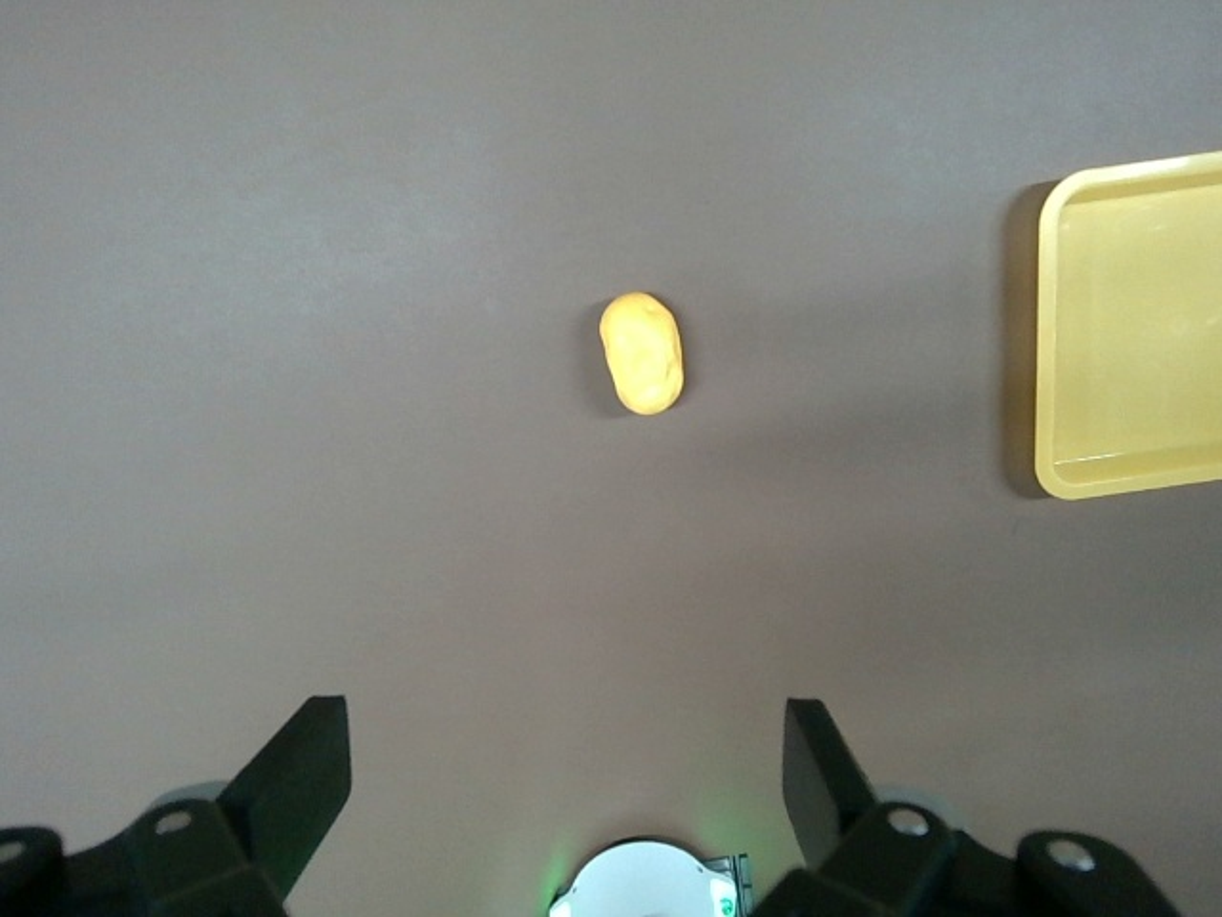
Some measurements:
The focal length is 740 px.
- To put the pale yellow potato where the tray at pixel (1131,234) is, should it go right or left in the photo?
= right
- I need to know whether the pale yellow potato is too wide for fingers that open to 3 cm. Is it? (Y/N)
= Y
